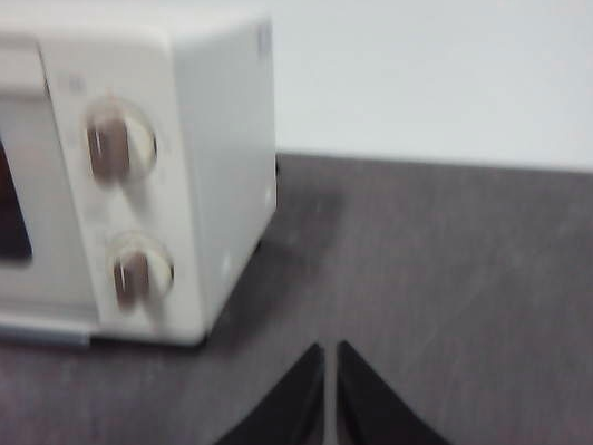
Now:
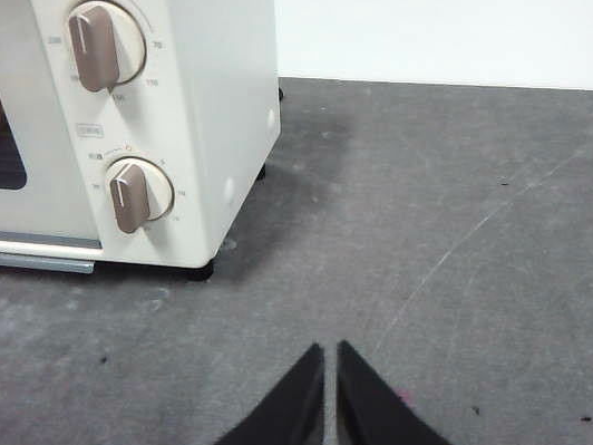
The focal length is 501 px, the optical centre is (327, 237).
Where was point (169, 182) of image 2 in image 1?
[170, 265]
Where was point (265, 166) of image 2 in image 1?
[261, 241]
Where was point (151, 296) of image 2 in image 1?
[144, 371]
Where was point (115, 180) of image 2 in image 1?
[119, 265]
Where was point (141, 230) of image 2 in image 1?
[139, 310]
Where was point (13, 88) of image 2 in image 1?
[28, 176]
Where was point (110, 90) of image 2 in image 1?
[121, 185]
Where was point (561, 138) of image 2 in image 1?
[544, 215]
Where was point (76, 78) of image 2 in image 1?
[89, 175]
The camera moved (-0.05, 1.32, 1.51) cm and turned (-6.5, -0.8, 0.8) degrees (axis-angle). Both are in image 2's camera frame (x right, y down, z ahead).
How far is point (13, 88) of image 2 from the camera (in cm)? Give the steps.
Match in image 1: (28, 176)
Lens distortion: small
With the camera's turn undone = (28, 176) rotated by (6.5, 0.8, -0.8) degrees = (30, 122)
Shift in y = 122 - 88 = 34 px
Pixels from centre = 122 - 237 = -115 px
Depth = (focal length * move down - pixels from centre * move ahead) / shift = (501 * 1.32 - (-115) * 1.51) / 34 = (661.32 - (-173.65)) / 34 = 834.97 / 34 = 24.6 cm
